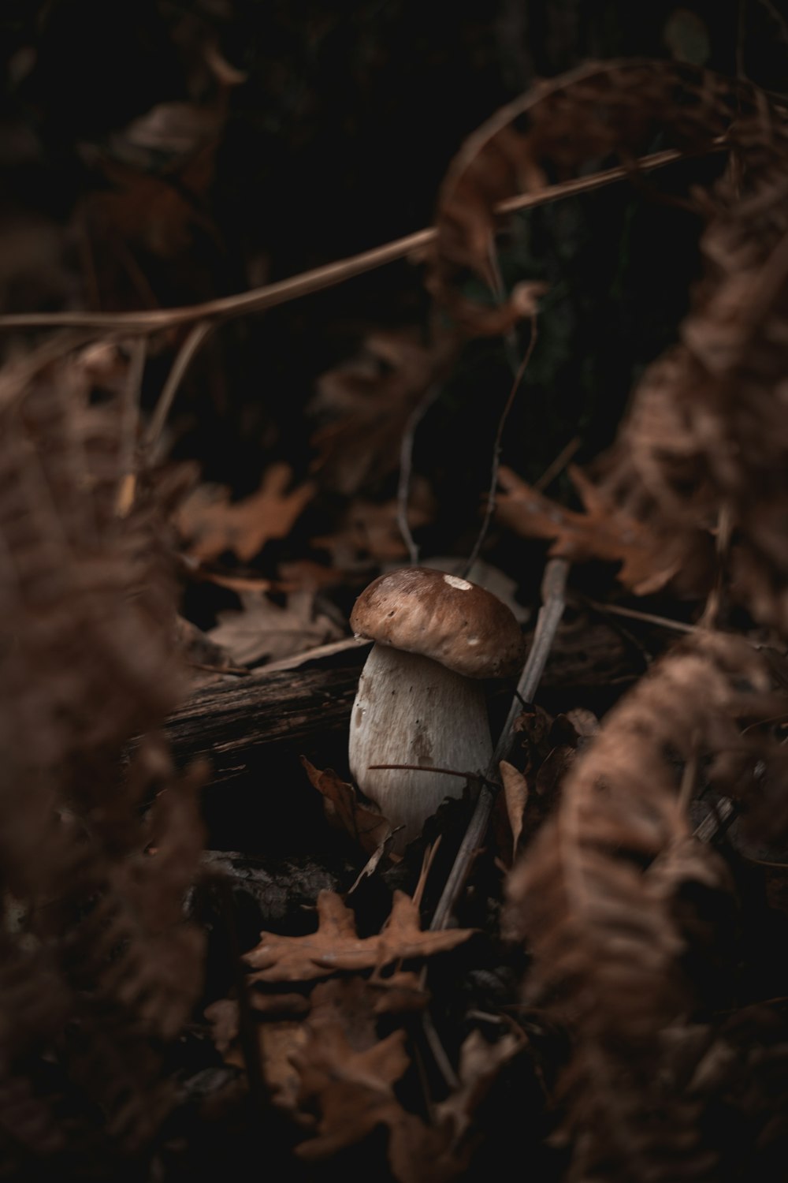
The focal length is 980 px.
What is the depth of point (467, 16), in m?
0.54
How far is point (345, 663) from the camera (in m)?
0.44
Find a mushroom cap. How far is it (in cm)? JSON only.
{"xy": [440, 621], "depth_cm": 37.1}
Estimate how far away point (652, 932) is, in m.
0.22
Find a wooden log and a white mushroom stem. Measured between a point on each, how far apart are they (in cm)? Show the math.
Wooden log: pixel (328, 699), depth ≈ 42.3 cm
White mushroom stem: pixel (414, 735), depth ≈ 39.5 cm
Difference across the image ≈ 3.9 cm
Depth difference = 42.3 - 39.5 = 2.8 cm
Total distance = sqrt(difference across the image^2 + depth difference^2) = sqrt(3.9^2 + 2.8^2) = 4.8 cm
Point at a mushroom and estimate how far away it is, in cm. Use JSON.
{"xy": [426, 688], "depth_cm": 40.0}
